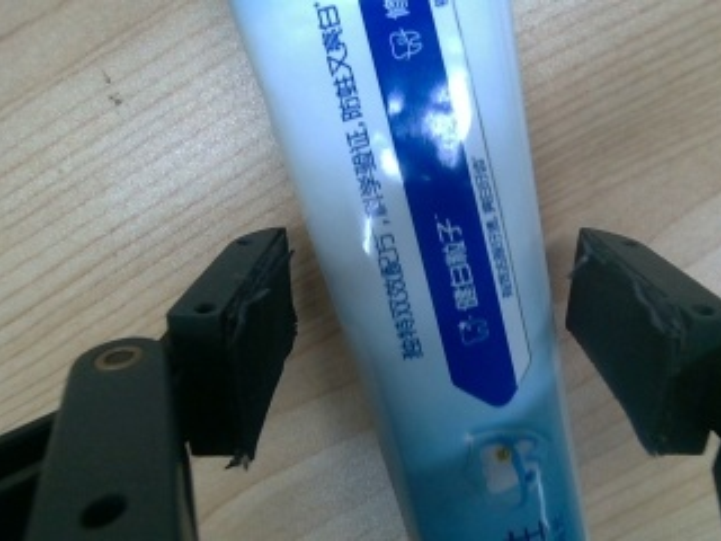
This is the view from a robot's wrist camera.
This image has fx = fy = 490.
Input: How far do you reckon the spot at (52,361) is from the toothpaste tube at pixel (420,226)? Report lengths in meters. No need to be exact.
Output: 0.10
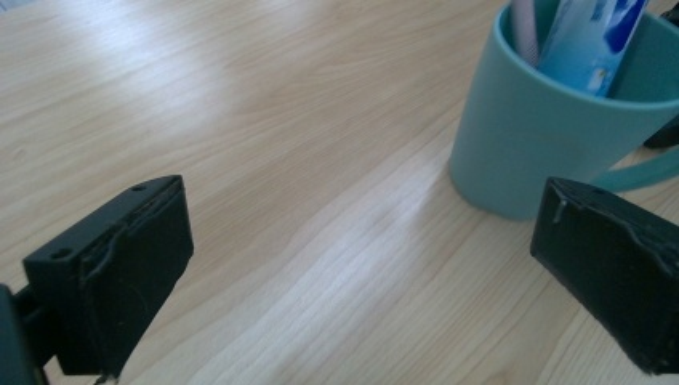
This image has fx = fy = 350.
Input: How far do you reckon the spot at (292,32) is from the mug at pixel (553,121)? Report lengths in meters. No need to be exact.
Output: 0.25
